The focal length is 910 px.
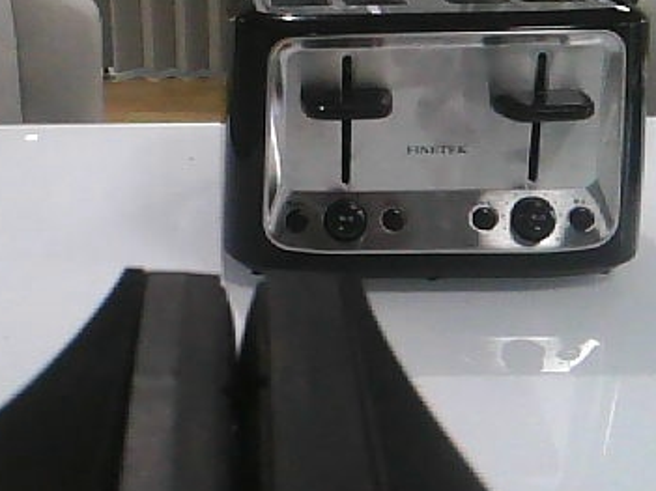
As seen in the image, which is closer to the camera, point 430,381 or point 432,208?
point 430,381

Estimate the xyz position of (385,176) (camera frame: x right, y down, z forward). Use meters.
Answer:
(0.036, -0.043, 0.569)

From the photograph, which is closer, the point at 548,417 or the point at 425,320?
the point at 548,417

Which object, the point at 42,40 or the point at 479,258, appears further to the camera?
the point at 42,40

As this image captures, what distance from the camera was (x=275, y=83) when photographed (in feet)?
1.77

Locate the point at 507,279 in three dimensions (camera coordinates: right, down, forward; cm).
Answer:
(11.5, 2.0, 61.5)

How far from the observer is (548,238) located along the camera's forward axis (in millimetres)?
585

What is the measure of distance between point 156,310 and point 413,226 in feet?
1.56

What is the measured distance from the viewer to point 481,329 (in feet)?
1.82

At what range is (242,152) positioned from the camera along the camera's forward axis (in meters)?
0.56

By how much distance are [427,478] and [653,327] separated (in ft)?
1.69

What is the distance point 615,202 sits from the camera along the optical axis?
0.58 metres

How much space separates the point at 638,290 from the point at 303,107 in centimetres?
24.2

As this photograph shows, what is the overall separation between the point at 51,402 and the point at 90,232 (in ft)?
1.98

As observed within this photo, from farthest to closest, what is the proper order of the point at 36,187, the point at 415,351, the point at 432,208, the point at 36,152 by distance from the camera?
the point at 36,152 → the point at 36,187 → the point at 432,208 → the point at 415,351

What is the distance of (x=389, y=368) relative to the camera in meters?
0.10

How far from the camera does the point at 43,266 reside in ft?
2.02

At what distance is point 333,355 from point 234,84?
0.47 metres

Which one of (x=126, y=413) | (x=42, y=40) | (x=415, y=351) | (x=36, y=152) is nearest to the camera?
(x=126, y=413)

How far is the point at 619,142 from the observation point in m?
0.57

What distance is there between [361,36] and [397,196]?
10.4 cm

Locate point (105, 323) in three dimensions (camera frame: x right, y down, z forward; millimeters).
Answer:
(-25, 9, 103)

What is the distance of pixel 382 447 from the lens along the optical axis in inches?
3.38
